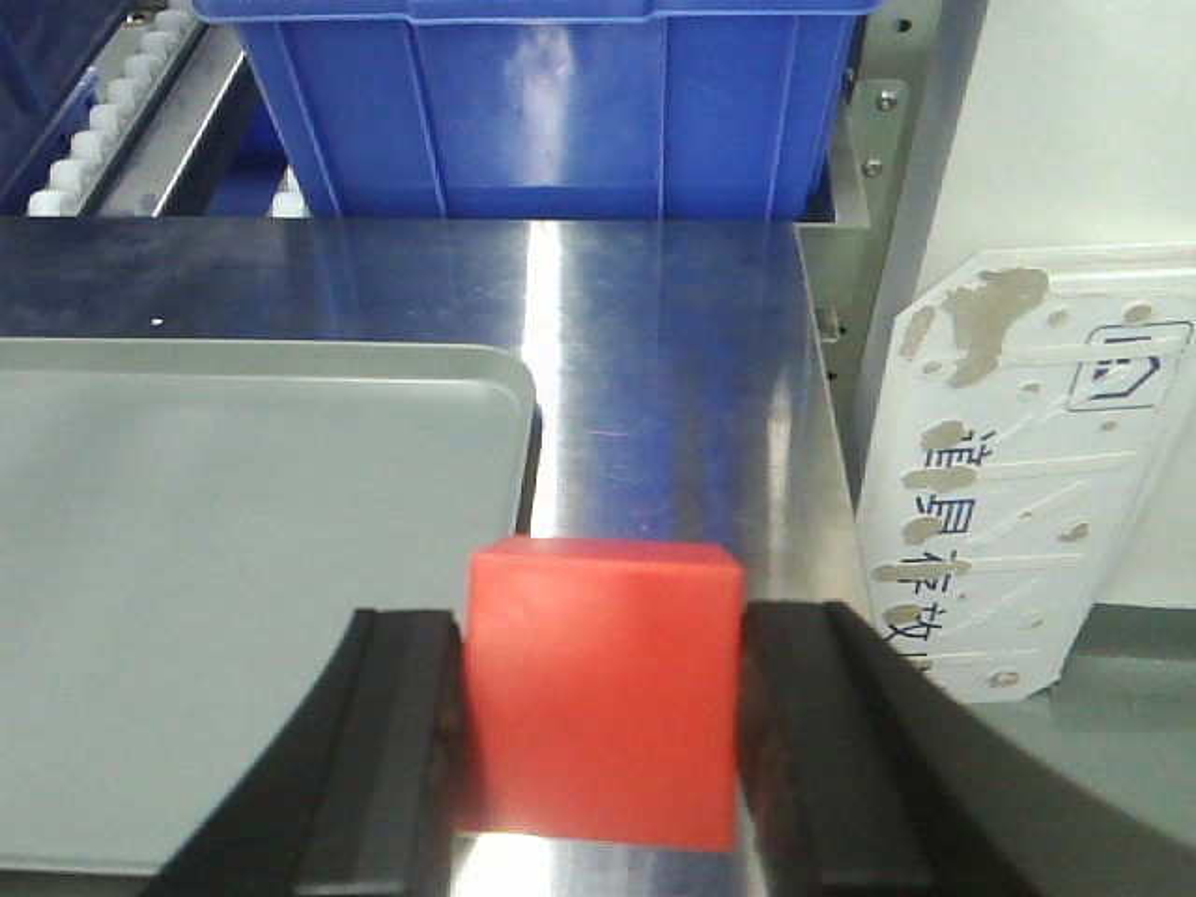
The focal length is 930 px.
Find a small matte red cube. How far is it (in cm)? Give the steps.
Location: (602, 694)
Endpoints: (466, 687), (737, 699)
Size in pixels = √((737 - 466)² + (699 - 687)²) = 271 px
Actual size ≈ 3.1 cm
Depth = focal length × actual size / size in pixels = 930 × 3.1 / 271 = 10.6 cm
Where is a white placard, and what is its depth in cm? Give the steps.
Location: (1047, 469)
Endpoints: (866, 472), (1161, 472)
Size in pixels = 1161 - 866 = 295 px
Actual size ≈ 27.8 cm
Depth = focal length × actual size / size in pixels = 930 × 27.8 / 295 = 87.6 cm
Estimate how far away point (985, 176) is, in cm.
68.7
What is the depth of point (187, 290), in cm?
50.4
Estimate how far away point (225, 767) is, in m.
0.305
